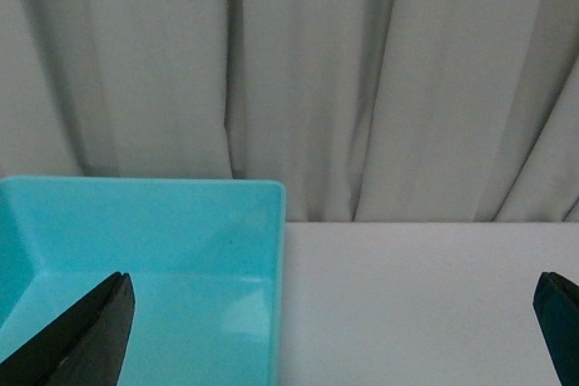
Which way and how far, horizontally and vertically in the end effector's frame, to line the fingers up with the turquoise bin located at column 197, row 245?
Left by 8.3 centimetres, down by 20.8 centimetres.

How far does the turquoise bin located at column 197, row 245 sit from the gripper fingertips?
35.3 centimetres.

